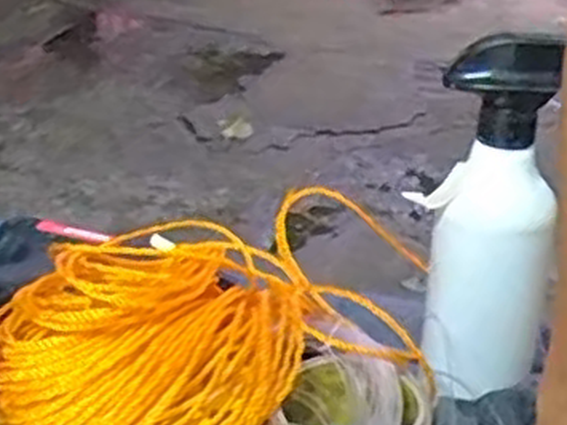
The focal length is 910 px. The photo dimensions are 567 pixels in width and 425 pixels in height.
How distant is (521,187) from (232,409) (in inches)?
7.85

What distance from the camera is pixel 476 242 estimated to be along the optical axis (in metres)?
0.506

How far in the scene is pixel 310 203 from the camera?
8.792 feet

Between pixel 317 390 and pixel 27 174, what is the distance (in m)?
2.458

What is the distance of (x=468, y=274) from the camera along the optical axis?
1.679ft

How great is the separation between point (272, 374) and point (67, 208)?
2259 millimetres

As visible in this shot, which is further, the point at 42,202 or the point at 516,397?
the point at 42,202

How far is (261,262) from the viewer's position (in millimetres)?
577

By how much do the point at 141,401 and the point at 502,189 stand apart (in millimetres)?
229

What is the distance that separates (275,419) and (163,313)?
0.300 feet

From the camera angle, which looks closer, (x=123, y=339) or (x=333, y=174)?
(x=123, y=339)

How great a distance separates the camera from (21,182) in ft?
9.189

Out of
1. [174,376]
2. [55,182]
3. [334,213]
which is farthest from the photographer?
[55,182]

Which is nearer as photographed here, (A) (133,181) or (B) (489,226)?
(B) (489,226)

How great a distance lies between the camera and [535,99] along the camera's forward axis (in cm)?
48.5

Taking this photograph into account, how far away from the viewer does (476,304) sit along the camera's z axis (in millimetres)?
517

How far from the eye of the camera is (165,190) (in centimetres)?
274.1

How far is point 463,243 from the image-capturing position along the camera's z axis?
1.667 ft

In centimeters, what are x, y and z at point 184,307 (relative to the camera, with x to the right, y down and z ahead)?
(-5.7, 5.5, 52.3)

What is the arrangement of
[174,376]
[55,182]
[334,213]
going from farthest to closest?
1. [55,182]
2. [334,213]
3. [174,376]

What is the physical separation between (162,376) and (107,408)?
0.033 meters

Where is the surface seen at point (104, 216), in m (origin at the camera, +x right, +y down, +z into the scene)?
(-0.509, 0.012, 2.573)

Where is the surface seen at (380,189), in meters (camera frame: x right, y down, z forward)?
(0.294, -0.070, 2.746)
